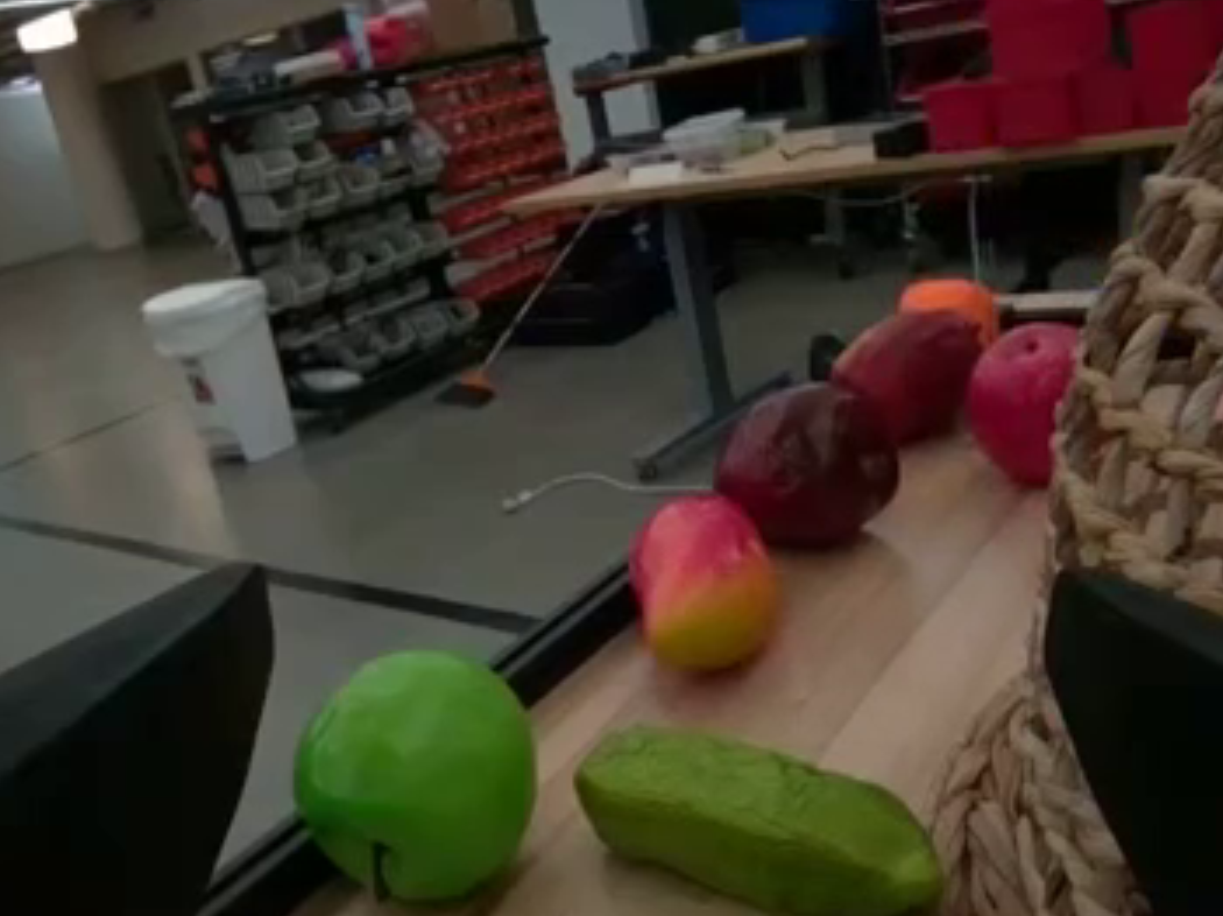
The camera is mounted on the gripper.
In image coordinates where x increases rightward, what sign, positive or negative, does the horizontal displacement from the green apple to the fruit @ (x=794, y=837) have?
positive

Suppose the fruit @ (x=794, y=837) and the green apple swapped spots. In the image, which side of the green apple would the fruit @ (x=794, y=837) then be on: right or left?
left

